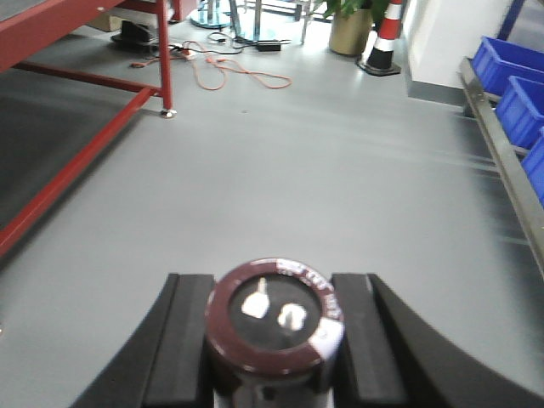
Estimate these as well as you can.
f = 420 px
Camera distance of the cylindrical capacitor at x=274, y=314?
around 0.10 m
Which of these two is further from the camera: the spot at pixel x=91, y=325, the spot at pixel x=526, y=144?
the spot at pixel x=526, y=144
Please determine how far apart the blue bins at x=520, y=110 and the cylindrical capacitor at x=274, y=314 are.
around 1.94 m
How far away does the blue bins at x=520, y=110 sit from the point where this was shot?
around 1.72 m
Distance from the shelf at x=510, y=178 to the spot at pixel x=59, y=31?
around 1.61 m
The spot at pixel x=94, y=166 and the spot at pixel x=526, y=144: distance?
around 1.78 m
The shelf at x=510, y=178 — depth?
around 1.59 m
How far does the spot at pixel x=491, y=185 sit from the spot at pixel x=470, y=53?
around 0.86 m
